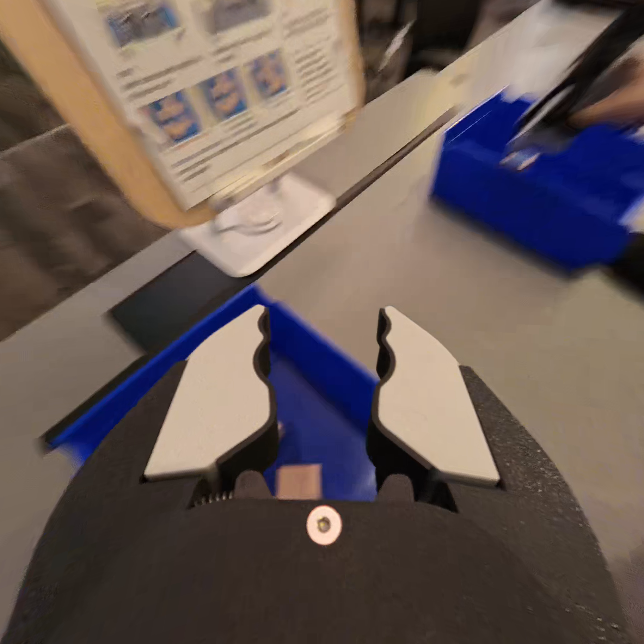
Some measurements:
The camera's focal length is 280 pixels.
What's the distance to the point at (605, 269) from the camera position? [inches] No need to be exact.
Maybe 17 inches.
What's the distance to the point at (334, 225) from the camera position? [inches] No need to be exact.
Maybe 19 inches.
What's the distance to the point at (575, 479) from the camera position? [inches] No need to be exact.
Maybe 12 inches.
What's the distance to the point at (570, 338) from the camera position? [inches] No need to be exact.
Maybe 15 inches.
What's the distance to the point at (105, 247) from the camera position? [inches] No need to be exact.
Maybe 56 inches.
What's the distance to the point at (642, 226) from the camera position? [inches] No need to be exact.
Maybe 19 inches.
